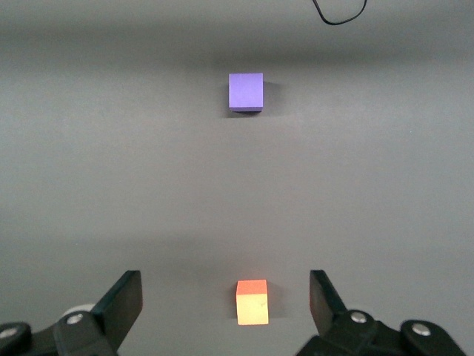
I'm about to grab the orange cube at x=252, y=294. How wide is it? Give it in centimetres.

5.9 cm.

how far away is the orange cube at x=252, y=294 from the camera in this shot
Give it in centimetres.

55.7 cm.

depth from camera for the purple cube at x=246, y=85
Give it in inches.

20.5 in.

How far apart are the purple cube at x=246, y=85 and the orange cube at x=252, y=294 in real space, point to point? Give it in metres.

0.397 m.

